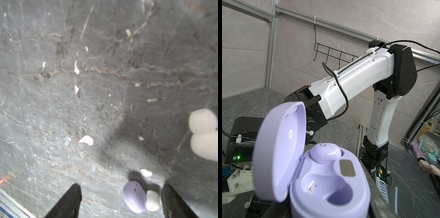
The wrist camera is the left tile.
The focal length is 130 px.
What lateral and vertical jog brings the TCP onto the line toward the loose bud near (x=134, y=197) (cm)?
Right 1.0 cm; down 0.2 cm
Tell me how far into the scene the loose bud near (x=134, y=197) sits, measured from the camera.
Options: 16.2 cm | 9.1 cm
9.1 cm
